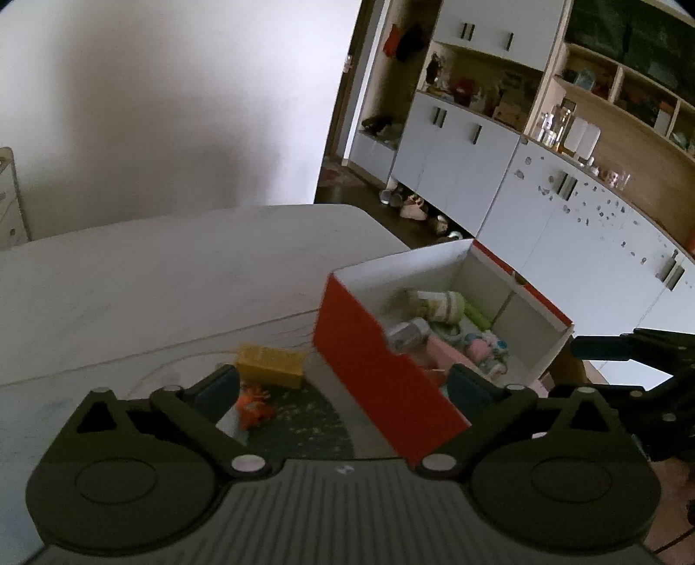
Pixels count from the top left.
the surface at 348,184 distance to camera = 98 inches
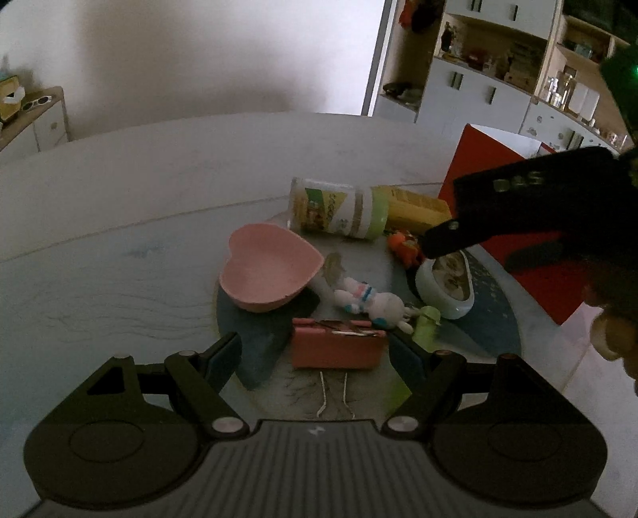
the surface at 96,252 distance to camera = 8 inches
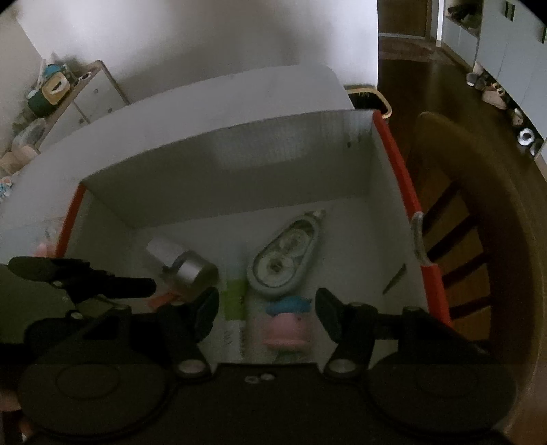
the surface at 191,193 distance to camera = 9 inches
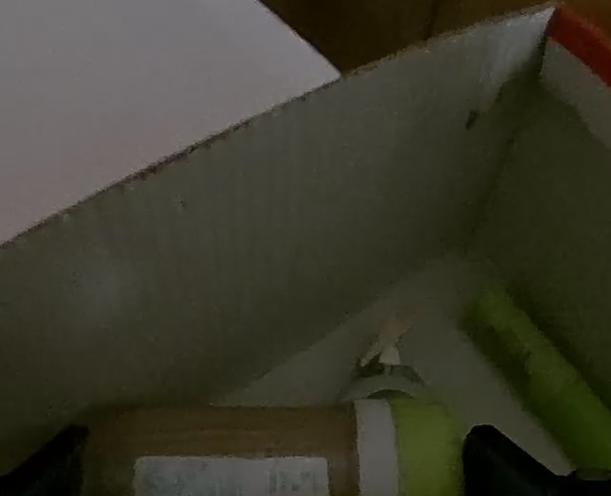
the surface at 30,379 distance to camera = 5 inches
